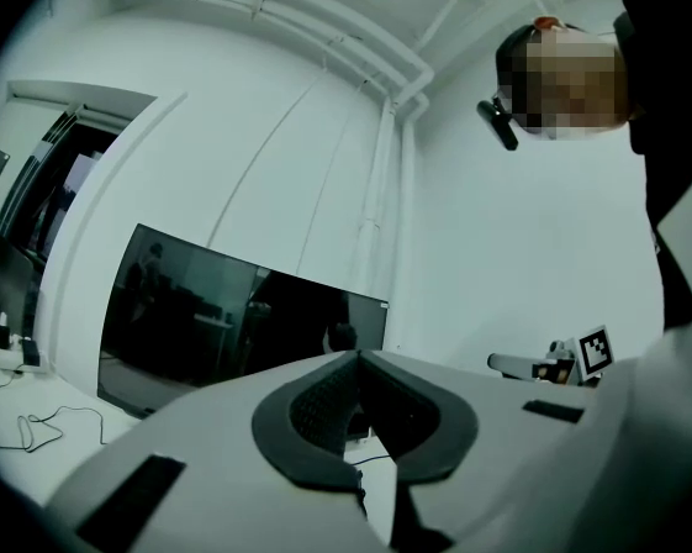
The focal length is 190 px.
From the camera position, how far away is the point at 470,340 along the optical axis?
0.68 metres

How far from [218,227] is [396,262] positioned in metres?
0.70

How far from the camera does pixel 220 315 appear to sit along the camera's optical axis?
0.32m

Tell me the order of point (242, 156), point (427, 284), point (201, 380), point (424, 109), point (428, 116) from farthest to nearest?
1. point (428, 116)
2. point (424, 109)
3. point (427, 284)
4. point (242, 156)
5. point (201, 380)

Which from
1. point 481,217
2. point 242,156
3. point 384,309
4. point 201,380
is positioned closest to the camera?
point 201,380

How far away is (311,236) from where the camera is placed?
68.5 cm

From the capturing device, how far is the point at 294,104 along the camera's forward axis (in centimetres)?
72.0

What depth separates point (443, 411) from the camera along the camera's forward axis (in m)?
0.05

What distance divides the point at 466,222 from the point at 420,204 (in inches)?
13.08

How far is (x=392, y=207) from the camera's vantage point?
0.93m

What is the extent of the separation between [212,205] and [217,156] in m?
0.21

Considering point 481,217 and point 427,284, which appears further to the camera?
point 427,284

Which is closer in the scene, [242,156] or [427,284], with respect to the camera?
[242,156]

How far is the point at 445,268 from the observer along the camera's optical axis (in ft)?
2.88

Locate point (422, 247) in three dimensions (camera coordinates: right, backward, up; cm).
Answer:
(43.0, -98.4, 16.2)

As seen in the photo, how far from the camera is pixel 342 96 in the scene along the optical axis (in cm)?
90.0

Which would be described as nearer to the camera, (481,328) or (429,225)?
(481,328)

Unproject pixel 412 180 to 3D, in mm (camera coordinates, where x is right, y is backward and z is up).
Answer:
(378, -945, 550)

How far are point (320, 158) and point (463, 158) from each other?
88.7cm

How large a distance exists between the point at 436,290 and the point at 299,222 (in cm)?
73.6

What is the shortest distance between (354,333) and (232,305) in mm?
273

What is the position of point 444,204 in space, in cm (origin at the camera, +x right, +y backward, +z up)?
(58.7, -97.3, 43.1)

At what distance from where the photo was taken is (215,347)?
306 mm
